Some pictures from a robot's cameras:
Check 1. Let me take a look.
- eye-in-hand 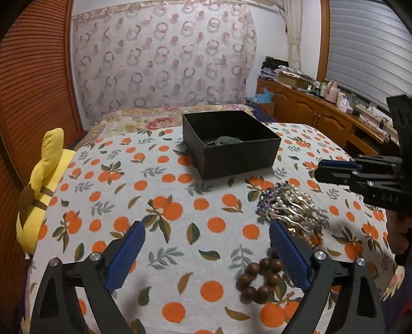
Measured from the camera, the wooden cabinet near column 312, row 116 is 131.6cm away.
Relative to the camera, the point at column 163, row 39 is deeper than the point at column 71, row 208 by 130.0cm.
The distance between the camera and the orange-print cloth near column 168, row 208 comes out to 19.4cm.
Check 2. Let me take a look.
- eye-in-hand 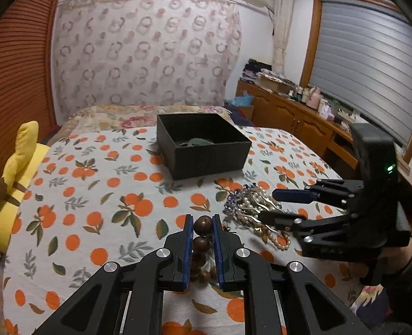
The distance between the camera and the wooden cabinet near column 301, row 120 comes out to 138.8cm.
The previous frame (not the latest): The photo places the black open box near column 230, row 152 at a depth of 21.7cm.
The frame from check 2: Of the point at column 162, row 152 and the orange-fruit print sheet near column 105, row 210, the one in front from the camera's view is the orange-fruit print sheet near column 105, row 210.
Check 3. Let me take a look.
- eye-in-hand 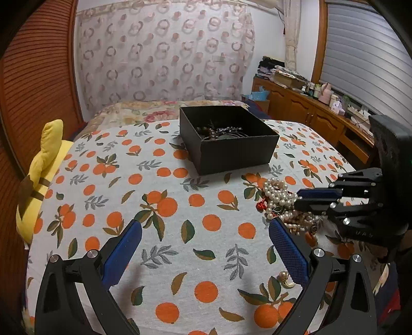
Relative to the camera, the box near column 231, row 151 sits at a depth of 20.7cm.
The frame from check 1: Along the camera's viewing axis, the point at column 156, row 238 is 16.0cm out.
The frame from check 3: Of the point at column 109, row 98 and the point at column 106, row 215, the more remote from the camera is the point at column 109, row 98.
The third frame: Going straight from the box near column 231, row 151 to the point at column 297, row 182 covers 12.5cm.
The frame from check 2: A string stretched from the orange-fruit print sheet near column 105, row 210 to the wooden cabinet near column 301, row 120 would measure 164.5cm.
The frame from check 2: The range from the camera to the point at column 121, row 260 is 14.0cm.
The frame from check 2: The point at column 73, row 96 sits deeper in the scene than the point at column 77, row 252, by 133.9cm.
